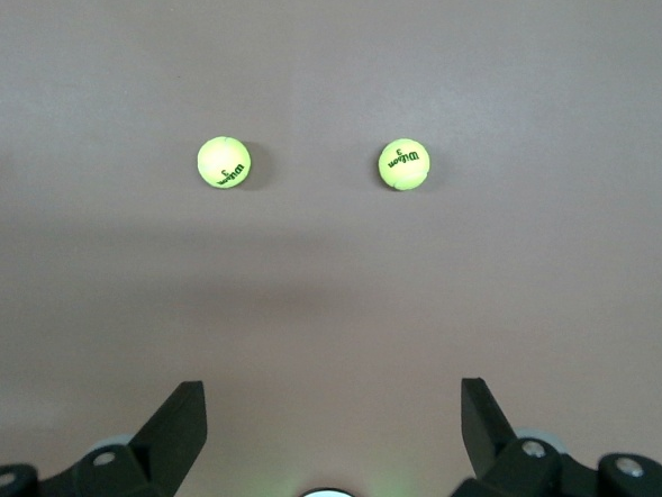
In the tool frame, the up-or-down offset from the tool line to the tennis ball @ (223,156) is one hundred six millimetres up.
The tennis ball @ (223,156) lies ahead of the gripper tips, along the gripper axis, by four hundred five millimetres.
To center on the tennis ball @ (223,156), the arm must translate left.
